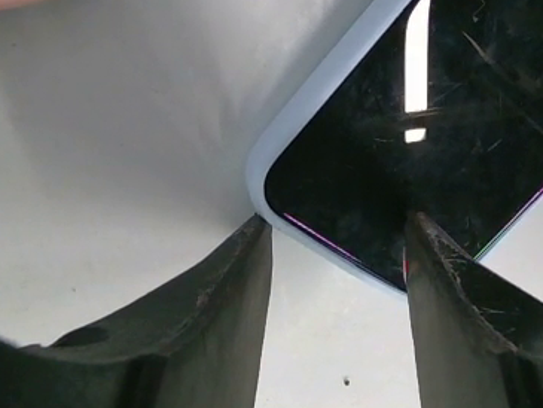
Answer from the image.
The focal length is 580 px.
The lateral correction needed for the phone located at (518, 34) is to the right.
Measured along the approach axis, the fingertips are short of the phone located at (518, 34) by 31 mm.
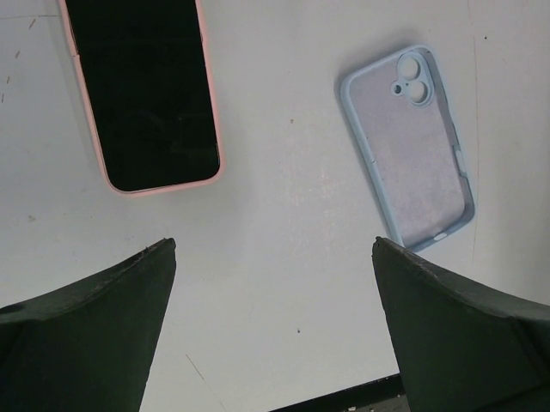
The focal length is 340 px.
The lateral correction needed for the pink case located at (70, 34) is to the left.
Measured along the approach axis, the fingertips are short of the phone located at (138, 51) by 113 mm.
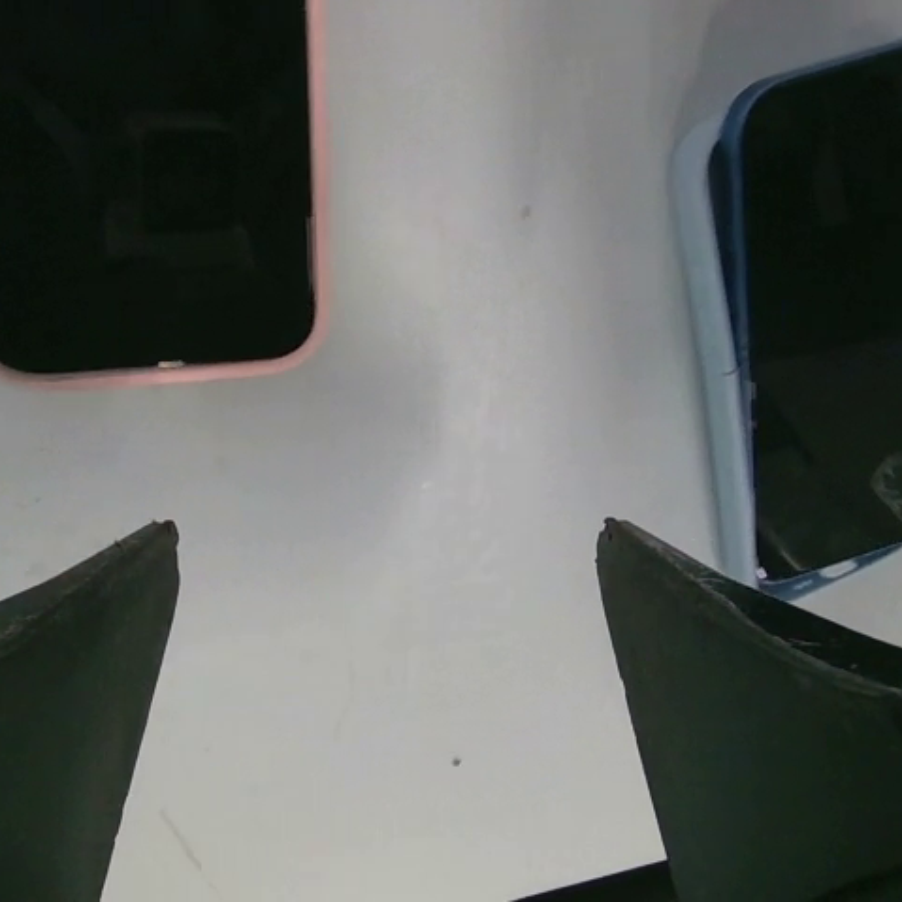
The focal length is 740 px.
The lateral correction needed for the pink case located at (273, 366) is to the left.
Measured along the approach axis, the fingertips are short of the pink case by 37 mm.
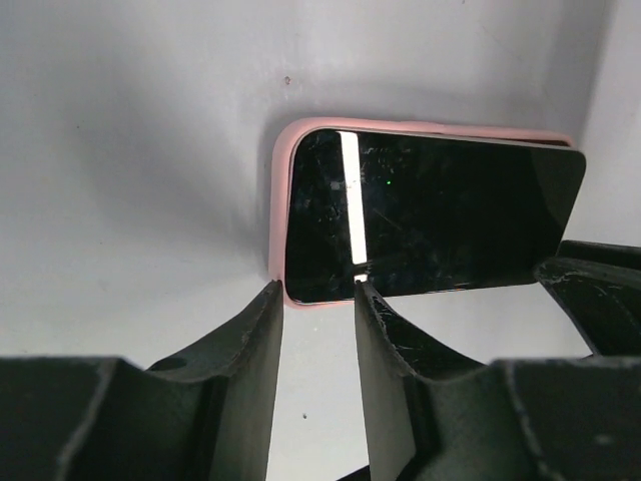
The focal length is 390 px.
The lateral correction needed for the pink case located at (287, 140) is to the left.
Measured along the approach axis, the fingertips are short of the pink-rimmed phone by 70 mm.
